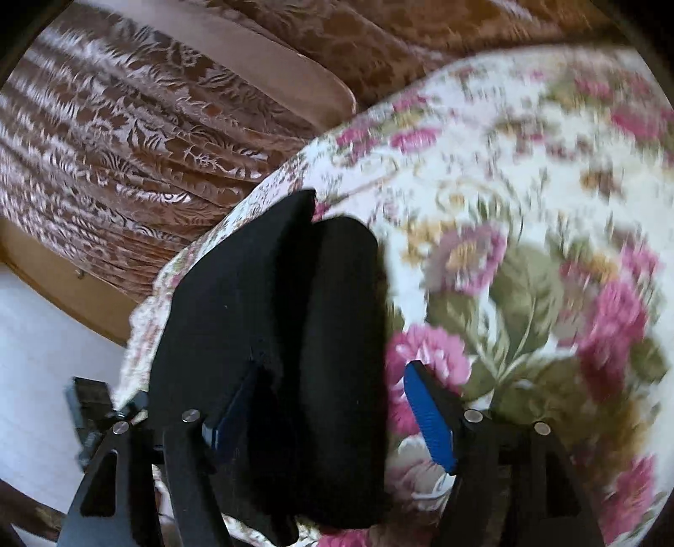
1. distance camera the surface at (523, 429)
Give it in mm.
61 millimeters.
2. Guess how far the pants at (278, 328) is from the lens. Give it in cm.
13.0 centimeters.
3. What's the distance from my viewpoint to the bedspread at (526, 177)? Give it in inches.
5.3 inches.
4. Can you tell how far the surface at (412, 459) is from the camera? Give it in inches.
3.9 inches.
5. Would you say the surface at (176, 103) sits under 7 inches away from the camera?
No.
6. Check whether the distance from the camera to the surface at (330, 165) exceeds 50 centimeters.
No.
